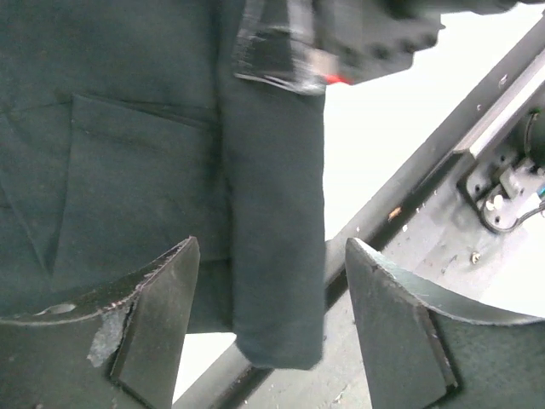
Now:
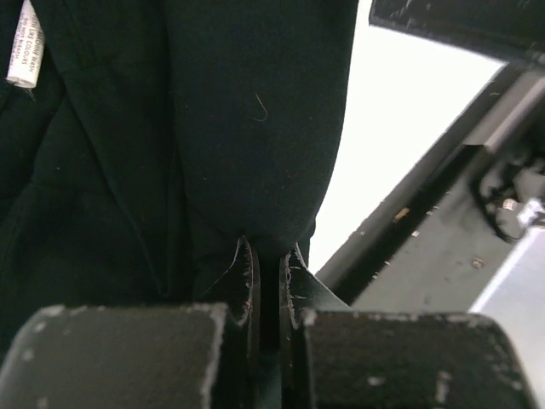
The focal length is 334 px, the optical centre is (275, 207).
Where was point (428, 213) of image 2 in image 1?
[417, 210]
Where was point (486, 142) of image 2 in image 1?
[470, 148]
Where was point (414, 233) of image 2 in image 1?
[404, 227]
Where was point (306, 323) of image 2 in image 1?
on the gripper
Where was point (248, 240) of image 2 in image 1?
moved
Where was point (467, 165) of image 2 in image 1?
[453, 169]
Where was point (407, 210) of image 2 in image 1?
[399, 209]
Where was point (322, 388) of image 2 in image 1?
on the gripper
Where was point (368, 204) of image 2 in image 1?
[357, 201]
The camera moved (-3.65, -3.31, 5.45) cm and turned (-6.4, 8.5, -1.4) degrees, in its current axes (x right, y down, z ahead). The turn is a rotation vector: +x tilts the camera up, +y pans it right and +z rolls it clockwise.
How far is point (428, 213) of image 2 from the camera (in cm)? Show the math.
Match in image 1: (417, 210)
Lens distortion: small
Corrected for the turn = (417, 210) rotated by (6.4, -8.5, 1.4) degrees = (362, 176)
Parallax in x = 362 - 428 = -66 px
Pixels from centre = 362 - 275 = 87 px
Depth = (focal length * move right - pixels from centre * move ahead) / parallax = (334 * (-3.65) - 87 * 5.45) / (-66) = (-1219.1 - 474.15) / (-66) = -1693.25 / (-66) = 25.7 cm
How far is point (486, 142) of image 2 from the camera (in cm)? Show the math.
Match in image 1: (470, 148)
Lens distortion: small
Corrected for the turn = (470, 148) rotated by (6.4, -8.5, 1.4) degrees = (414, 118)
Parallax in x = 414 - 486 = -72 px
Pixels from centre = 414 - 275 = 139 px
Depth = (focal length * move right - pixels from centre * move ahead) / parallax = (334 * (-3.65) - 139 * 5.45) / (-72) = (-1219.1 - 757.55) / (-72) = -1976.65 / (-72) = 27.5 cm
